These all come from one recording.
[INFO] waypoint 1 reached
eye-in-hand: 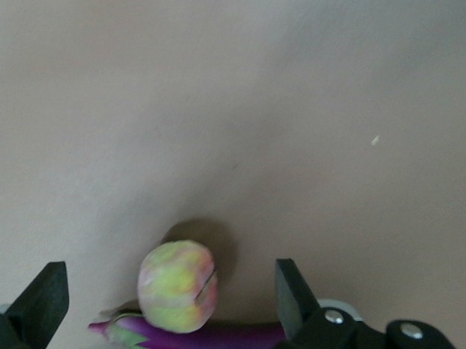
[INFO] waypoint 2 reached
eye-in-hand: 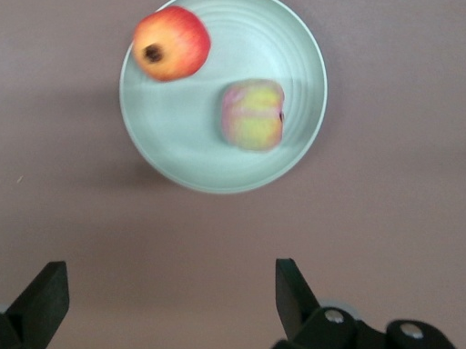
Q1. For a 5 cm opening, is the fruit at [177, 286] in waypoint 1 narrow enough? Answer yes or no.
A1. no

